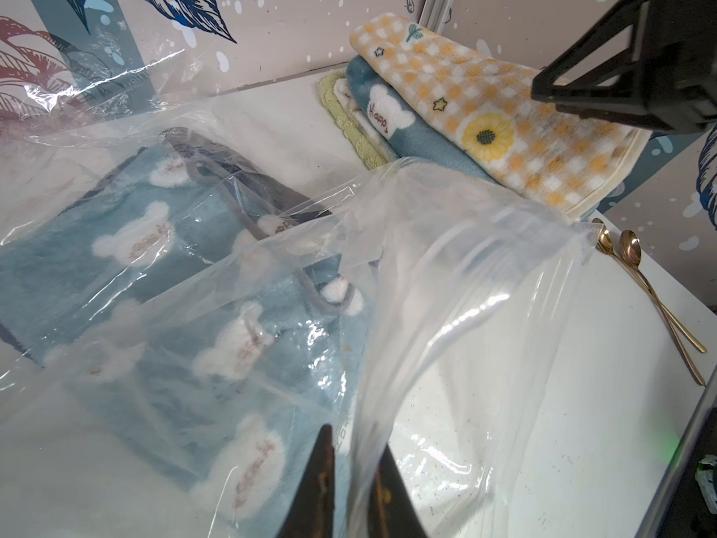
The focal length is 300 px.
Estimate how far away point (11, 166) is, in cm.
33.5
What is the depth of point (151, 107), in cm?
42.3
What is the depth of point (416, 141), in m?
0.367
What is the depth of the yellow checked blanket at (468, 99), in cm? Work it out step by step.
Actual span ≈ 33.9 cm
Edges: (350, 35), (620, 182)
Apparent span = √((620 - 350)² + (182 - 35)²) = 307 px
Distance from the camera = focal length · actual span / apparent span = 300 · 33.9 / 307 = 33.1 cm
